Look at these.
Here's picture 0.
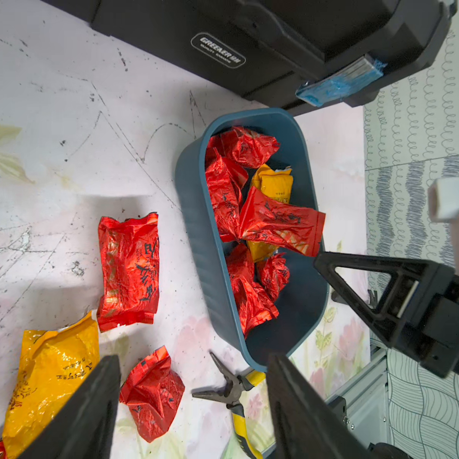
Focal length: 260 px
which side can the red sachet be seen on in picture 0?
left
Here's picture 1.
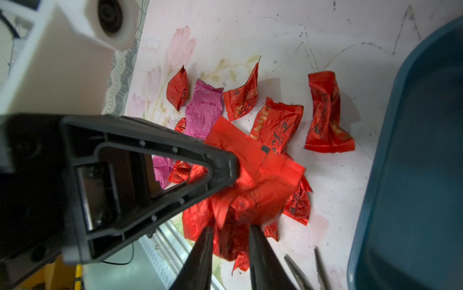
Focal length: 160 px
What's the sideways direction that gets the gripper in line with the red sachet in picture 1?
right
